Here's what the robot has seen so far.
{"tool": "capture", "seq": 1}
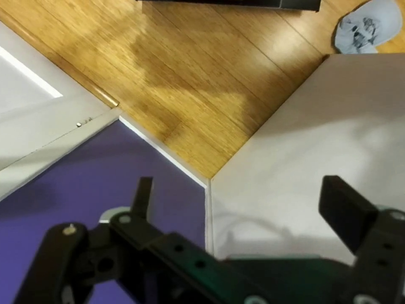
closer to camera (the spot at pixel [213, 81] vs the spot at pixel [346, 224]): The spot at pixel [346, 224].
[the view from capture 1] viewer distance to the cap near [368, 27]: 88.0 cm.
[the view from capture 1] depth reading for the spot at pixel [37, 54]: 93.9 cm.
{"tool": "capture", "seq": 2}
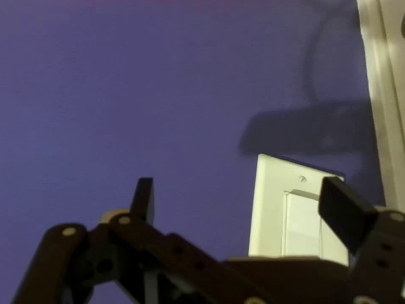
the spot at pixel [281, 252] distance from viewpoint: 24.0 cm.
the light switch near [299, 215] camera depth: 25.6 cm.
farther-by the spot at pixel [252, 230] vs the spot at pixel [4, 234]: 4.3 cm.
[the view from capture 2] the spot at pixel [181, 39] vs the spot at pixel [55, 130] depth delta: 6.2 cm.
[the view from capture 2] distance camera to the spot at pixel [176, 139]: 26.0 cm.
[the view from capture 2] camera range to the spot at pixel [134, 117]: 25.7 cm.
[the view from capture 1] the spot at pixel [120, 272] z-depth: 11.4 cm.
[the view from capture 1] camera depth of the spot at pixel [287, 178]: 70.1 cm.
